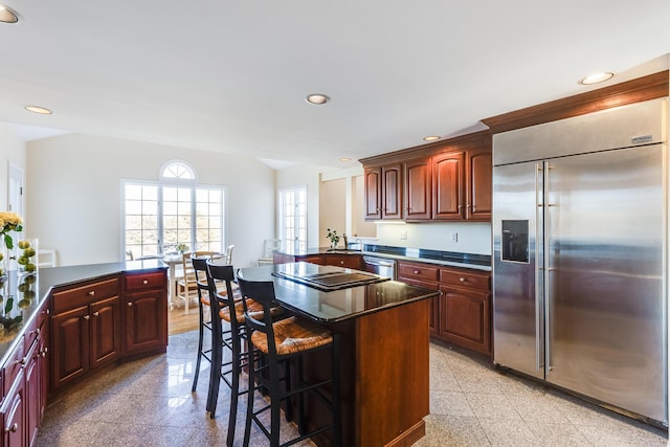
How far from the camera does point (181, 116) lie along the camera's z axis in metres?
2.76

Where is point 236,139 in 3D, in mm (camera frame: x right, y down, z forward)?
(-1137, -962, 3584)

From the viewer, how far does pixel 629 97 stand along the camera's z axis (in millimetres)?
2068

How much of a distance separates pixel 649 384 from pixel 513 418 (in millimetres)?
860

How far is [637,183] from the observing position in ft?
6.66

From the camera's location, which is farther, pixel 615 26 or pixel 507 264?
pixel 507 264

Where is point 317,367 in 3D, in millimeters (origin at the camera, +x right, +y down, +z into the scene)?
(-104, 872, 1883)

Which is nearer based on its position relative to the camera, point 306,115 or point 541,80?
point 541,80

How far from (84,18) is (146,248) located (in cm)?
507

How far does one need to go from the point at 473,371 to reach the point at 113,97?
3.73m

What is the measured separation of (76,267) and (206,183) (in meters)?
3.48

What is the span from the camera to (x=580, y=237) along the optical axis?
89.7 inches

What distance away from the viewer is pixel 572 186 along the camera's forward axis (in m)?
2.32

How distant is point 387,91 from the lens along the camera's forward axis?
7.31ft

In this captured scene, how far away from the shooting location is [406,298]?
1.82 metres

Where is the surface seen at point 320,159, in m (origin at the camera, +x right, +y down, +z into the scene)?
(-0.22, -0.97, 4.75)

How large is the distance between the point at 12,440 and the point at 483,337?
126 inches

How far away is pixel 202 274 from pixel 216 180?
7.25 feet

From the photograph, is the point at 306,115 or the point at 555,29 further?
the point at 306,115

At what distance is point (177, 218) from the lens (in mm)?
6016

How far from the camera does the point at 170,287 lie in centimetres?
479

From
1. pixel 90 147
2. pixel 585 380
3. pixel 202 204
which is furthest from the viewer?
pixel 202 204

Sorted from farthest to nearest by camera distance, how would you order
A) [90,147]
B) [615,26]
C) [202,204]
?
[202,204] > [90,147] > [615,26]
